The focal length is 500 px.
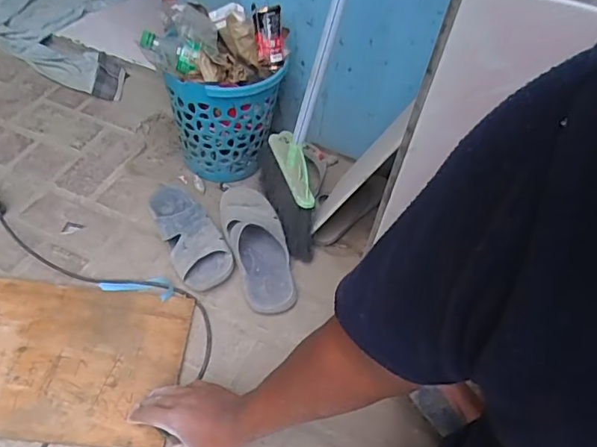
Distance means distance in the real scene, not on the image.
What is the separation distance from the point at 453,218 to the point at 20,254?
2.853ft

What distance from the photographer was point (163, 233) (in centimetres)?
87.0

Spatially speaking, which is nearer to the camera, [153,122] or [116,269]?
[116,269]

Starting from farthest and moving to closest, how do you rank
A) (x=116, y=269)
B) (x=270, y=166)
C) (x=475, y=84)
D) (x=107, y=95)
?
(x=107, y=95) → (x=270, y=166) → (x=116, y=269) → (x=475, y=84)

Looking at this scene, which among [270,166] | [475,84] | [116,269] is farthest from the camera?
[270,166]

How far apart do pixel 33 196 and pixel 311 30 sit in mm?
639

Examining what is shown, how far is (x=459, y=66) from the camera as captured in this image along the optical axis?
16.15 inches

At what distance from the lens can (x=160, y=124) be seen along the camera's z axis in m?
1.146

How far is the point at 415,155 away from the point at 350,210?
395 millimetres

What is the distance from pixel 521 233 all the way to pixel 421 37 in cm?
82.9

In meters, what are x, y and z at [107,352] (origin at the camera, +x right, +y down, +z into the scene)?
(-0.303, 0.205, 0.764)

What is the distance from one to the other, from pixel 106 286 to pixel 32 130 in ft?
1.647

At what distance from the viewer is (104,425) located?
693mm

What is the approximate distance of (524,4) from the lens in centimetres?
36.6

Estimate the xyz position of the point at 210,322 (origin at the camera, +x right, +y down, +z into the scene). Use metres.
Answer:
(-0.148, 0.165, 0.819)

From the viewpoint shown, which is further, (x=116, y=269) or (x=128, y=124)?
(x=128, y=124)

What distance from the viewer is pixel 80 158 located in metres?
1.060

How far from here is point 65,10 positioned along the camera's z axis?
52.00 inches

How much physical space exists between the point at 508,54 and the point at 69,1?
1337mm

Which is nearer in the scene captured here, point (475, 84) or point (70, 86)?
point (475, 84)

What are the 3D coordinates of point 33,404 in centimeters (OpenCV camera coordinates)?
(-39.0, 26.6, 69.6)

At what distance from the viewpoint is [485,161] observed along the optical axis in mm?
212

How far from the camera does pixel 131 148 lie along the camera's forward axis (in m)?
1.084
